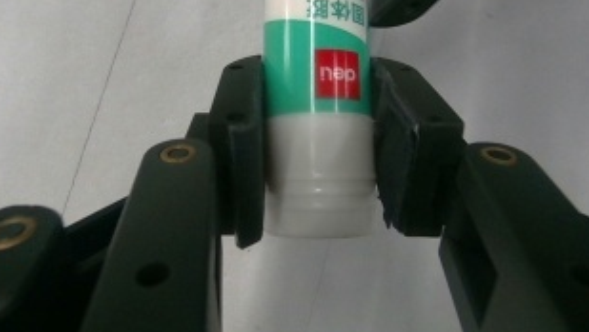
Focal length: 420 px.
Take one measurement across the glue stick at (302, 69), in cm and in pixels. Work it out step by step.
Actual size ≈ 2.1 cm
Edges: (265, 70), (368, 68)
Size in pixels = √((368 − 265)² + (70 − 68)²) = 103 px
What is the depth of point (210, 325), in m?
0.048
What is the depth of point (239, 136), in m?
0.071
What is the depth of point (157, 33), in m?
0.152
